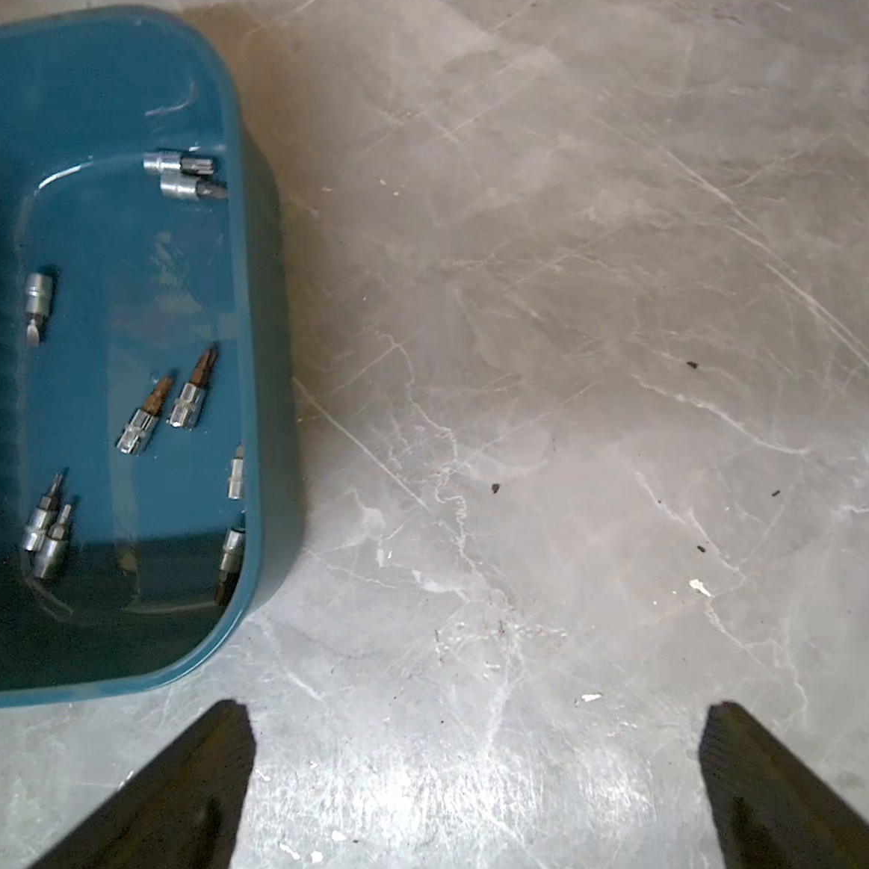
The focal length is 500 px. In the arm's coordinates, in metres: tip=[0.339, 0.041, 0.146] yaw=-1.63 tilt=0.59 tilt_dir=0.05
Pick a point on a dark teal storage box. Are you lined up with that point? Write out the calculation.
Dark teal storage box: pixel (1, 134)
Going straight down, the gripper lands at: (491, 596)
Error right in the image ≈ -0.226 m
Error up in the image ≈ 0.196 m
Image right, in the arm's axes = (cos(yaw), sin(yaw)) = (cos(-1.63), sin(-1.63)) = (-0.059, -0.998)
Image up, in the arm's axes = (-sin(yaw), cos(yaw)) = (0.998, -0.059)
Move = error right × image right + error up × image up = -0.226 × (-0.059, -0.998) + 0.196 × (0.998, -0.059) = (0.209, 0.214) m
New position = tip + move = (0.339, 0.041) + (0.209, 0.214) = (0.548, 0.255) m
Length of the move = √(0.209² + 0.214²) = 0.299 m
Lined up (within 0.02 m)? 0.299 ≥ 0.02, so no
